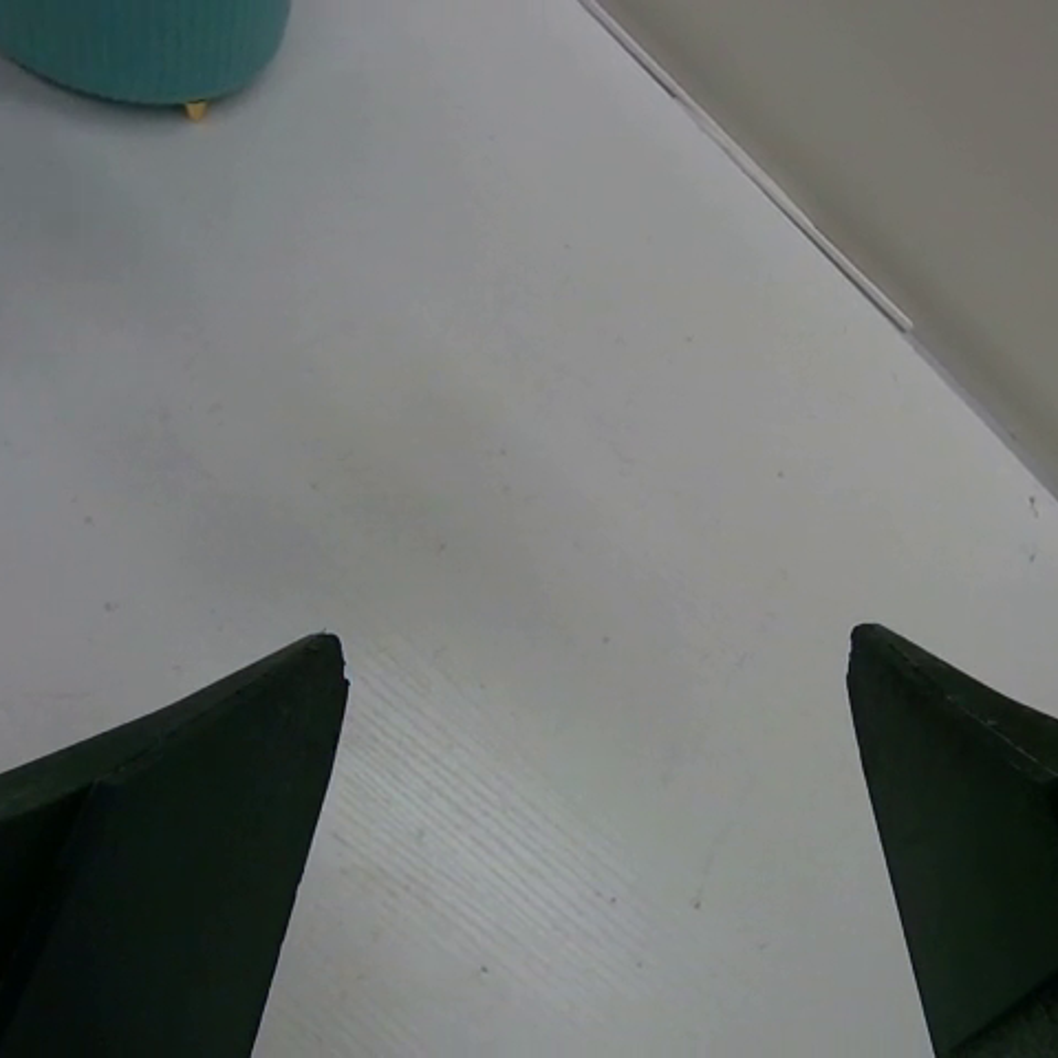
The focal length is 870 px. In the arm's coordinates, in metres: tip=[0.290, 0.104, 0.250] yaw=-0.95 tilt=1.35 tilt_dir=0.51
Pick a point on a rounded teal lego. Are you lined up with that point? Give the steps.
Rounded teal lego: pixel (173, 54)
Going straight down, the gripper lands at: (350, 818)
Gap right in the image ≈ -0.122 m
Gap up in the image ≈ 0.294 m
Image right, in the arm's axes = (cos(yaw), sin(yaw)) = (cos(-0.95), sin(-0.95)) = (0.582, -0.813)
Image up, in the arm's axes = (-sin(yaw), cos(yaw)) = (0.813, 0.582)
Move = gap right * image right + gap up * image up = -0.122 * (0.582, -0.813) + 0.294 * (0.813, 0.582) = (0.168, 0.270) m
Target = tip + move = (0.290, 0.104) + (0.168, 0.270) = (0.458, 0.374) m
Length of the move = sqrt(0.168^2 + 0.270^2) = 0.318 m
Lined up (within 0.02 m)? 0.318 >= 0.02, so no
